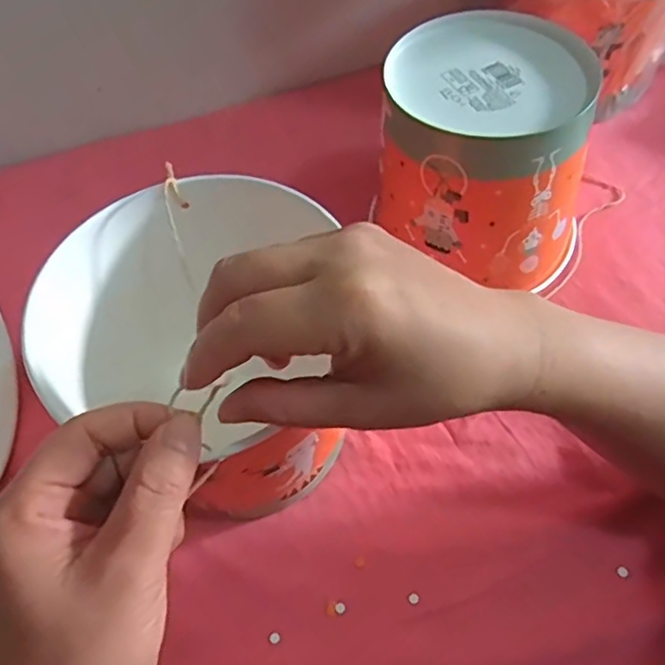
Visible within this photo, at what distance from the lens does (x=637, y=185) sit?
488mm

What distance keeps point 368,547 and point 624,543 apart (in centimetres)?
14.4

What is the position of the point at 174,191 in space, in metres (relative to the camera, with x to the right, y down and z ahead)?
(-0.087, -0.078, 0.340)

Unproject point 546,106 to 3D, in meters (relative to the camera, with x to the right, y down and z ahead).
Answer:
(0.127, -0.134, 0.360)

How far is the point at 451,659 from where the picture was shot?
1.047ft

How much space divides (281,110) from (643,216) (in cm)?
35.9

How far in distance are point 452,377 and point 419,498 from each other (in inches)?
7.03

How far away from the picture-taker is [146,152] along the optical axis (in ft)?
2.051

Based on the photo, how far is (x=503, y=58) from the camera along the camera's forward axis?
38.9cm

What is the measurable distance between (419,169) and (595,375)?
0.625 feet

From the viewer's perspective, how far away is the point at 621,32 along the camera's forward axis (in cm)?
45.3

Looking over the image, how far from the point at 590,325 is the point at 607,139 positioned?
0.339 m

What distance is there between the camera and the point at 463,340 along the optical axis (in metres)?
0.208

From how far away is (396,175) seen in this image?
396 mm

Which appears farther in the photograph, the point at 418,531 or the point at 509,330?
the point at 418,531

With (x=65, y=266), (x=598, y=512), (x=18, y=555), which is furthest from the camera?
(x=598, y=512)

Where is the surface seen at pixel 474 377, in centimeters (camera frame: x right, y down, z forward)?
(4.9, 1.5, 21.1)

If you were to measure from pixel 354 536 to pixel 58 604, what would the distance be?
19.9cm

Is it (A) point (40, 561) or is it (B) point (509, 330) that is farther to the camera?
(B) point (509, 330)

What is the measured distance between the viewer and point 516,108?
36.2 cm

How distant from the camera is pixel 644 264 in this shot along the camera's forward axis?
1.447 feet

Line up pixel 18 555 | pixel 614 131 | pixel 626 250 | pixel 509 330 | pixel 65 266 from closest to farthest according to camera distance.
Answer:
1. pixel 18 555
2. pixel 509 330
3. pixel 65 266
4. pixel 626 250
5. pixel 614 131

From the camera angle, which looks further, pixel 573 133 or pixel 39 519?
pixel 573 133
